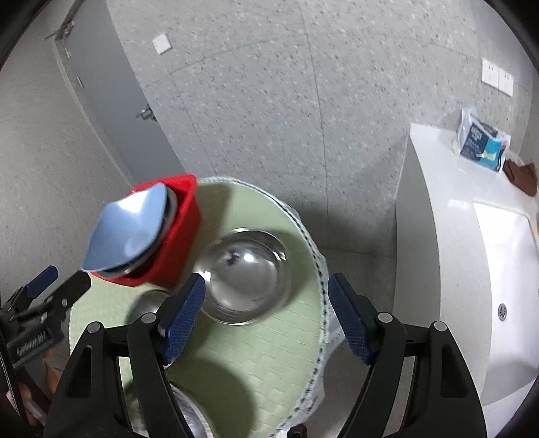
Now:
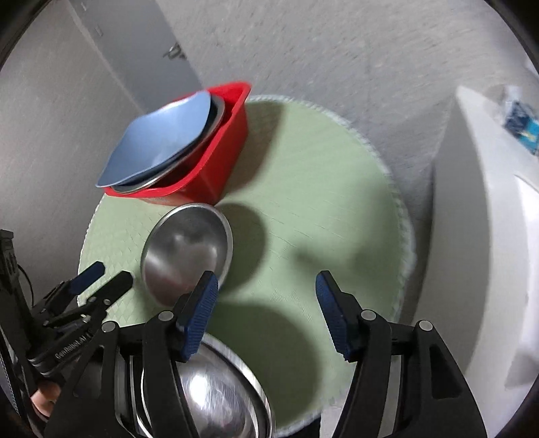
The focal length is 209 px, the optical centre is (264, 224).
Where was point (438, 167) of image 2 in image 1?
[397, 207]
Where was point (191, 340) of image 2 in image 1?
on the gripper
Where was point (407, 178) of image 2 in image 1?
[371, 222]
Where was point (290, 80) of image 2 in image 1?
[251, 142]
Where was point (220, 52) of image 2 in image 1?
[187, 116]
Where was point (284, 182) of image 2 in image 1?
hidden
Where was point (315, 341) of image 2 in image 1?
[252, 390]
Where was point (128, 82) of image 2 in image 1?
[106, 137]
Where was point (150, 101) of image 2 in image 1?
[127, 158]
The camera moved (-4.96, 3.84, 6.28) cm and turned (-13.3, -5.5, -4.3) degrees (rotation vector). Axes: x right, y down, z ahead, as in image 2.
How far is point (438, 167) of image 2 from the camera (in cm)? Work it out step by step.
Same point in image 1: (397, 207)
Lens distortion: too large to triangulate
Depth ≈ 56.4 cm
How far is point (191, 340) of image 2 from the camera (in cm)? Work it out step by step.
Same point in image 1: it moves with the camera, so can't triangulate
Depth ≈ 7.1 cm
